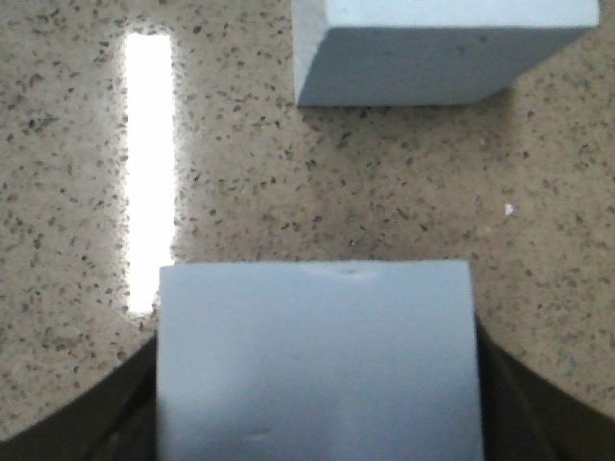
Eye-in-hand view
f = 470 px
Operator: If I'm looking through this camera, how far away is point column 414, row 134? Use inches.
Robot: 6.2 in
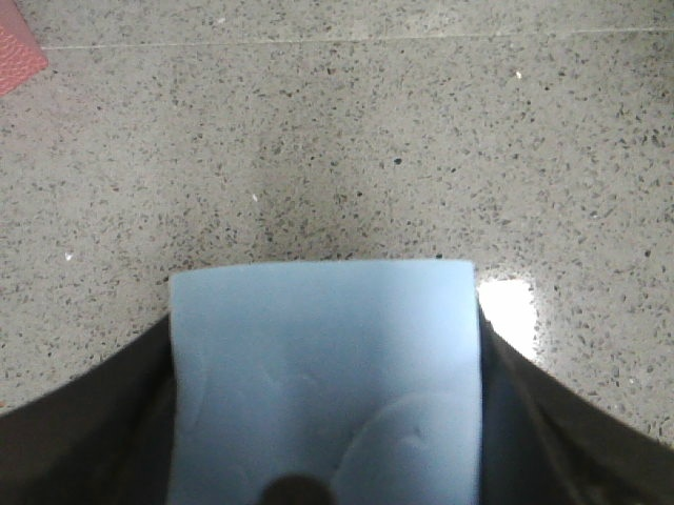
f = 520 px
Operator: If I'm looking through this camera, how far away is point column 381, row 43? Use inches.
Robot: 9.9 in
